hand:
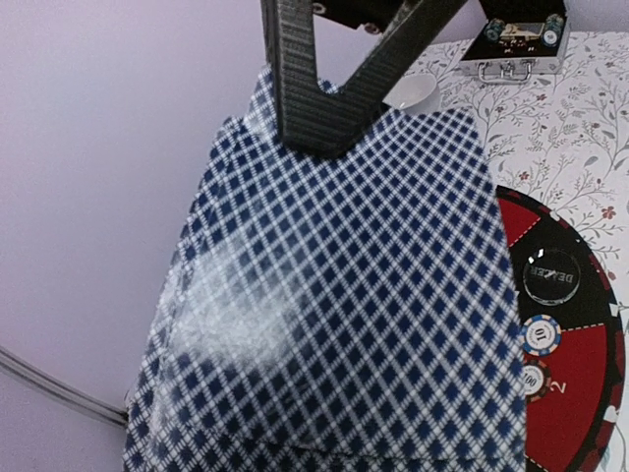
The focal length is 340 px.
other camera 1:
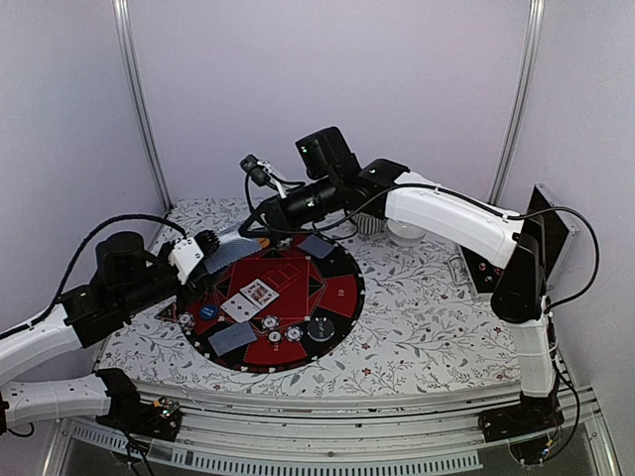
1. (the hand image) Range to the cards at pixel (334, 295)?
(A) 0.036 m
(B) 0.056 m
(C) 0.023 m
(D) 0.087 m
B
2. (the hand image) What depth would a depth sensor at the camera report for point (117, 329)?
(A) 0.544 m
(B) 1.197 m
A
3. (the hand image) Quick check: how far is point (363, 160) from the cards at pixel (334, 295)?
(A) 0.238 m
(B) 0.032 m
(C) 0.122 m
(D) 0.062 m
B
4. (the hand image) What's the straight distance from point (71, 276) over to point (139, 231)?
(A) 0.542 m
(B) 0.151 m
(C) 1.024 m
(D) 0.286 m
B
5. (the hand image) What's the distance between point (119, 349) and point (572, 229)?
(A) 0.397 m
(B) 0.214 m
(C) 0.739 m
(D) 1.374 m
C
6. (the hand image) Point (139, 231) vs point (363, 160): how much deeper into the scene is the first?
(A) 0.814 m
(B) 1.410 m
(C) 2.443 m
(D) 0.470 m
D
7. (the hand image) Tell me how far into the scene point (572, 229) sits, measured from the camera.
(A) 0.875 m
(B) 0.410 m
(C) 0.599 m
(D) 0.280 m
D
